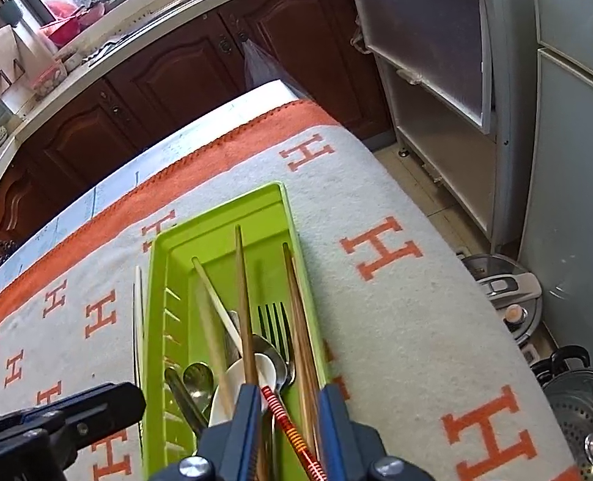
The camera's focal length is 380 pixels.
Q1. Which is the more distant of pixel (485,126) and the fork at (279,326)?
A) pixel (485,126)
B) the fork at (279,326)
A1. A

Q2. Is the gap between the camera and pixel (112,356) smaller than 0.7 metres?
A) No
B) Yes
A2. B

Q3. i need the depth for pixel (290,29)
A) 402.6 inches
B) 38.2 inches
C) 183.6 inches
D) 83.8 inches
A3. B

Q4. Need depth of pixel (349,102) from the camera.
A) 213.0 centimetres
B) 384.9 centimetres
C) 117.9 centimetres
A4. C

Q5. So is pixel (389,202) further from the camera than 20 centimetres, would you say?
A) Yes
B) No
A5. A

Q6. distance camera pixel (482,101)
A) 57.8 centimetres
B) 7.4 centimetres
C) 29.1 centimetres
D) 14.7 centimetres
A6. A

